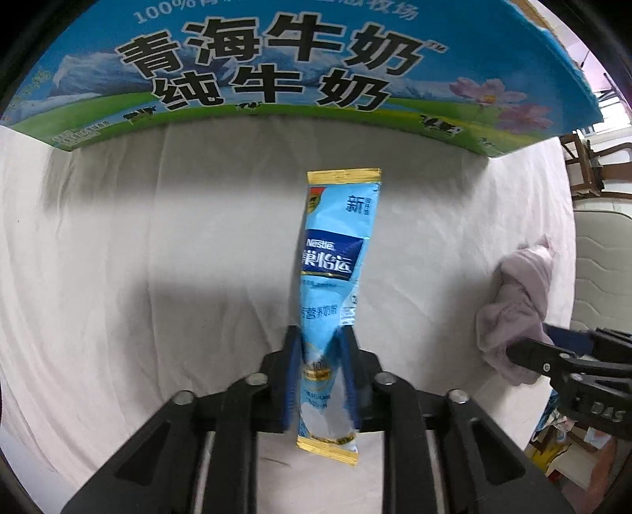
> What distance separates the light-blue Nestle powder sachet at column 338, row 253 from the camera? Use a full sentence.
The depth at the light-blue Nestle powder sachet at column 338, row 253 is 9.6 cm.
> Is it pixel column 427, row 327 or pixel column 327, row 393 that's closer to the camera? Use a full sentence.
Comparing pixel column 427, row 327 and pixel column 327, row 393, the smaller distance from the camera belongs to pixel column 327, row 393.
> Pixel column 339, row 324 vs pixel column 437, row 180: is the first one farther from the camera? Write 1 for yes and 0 for no.
0
> which one is more distant pixel column 388, row 65 or pixel column 134, row 201
Use a full sentence.
Between pixel column 388, row 65 and pixel column 134, row 201, the object deeper in the scene is pixel column 134, row 201.
